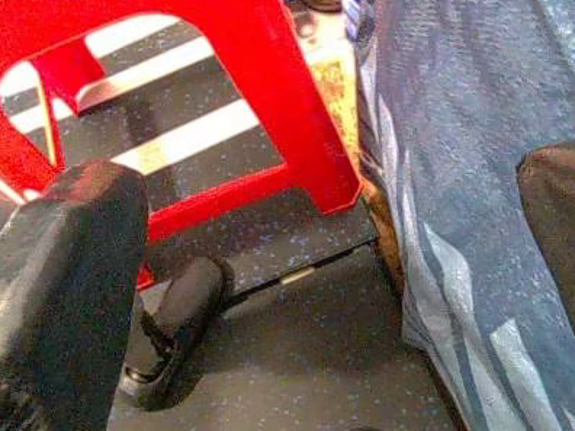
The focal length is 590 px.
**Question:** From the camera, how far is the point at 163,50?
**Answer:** Roughly 87.0 cm.

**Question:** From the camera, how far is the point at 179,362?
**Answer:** Roughly 67.8 cm.

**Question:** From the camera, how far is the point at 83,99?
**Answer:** Roughly 88.1 cm.

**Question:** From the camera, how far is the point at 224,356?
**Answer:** Roughly 69.4 cm.

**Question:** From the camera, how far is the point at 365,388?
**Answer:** Roughly 64.7 cm.

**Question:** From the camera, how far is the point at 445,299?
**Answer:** Roughly 37.7 cm.

